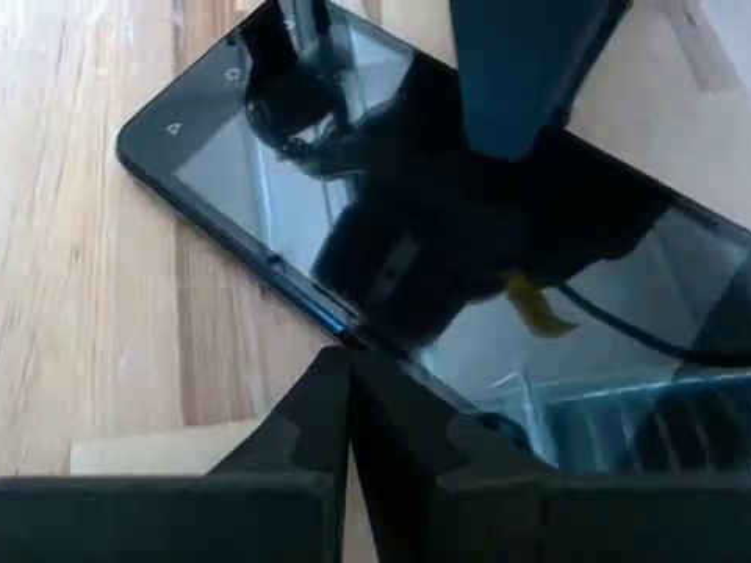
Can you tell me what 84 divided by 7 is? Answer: 12
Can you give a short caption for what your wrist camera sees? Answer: Smartphone on a wooden table near a gripper
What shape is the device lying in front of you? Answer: Rectangular with rounded corners
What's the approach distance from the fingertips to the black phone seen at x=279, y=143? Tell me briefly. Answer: Approximately 4.8 cm.
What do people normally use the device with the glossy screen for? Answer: Calls, messages and apps
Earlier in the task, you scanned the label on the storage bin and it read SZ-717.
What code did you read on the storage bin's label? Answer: SZ-717
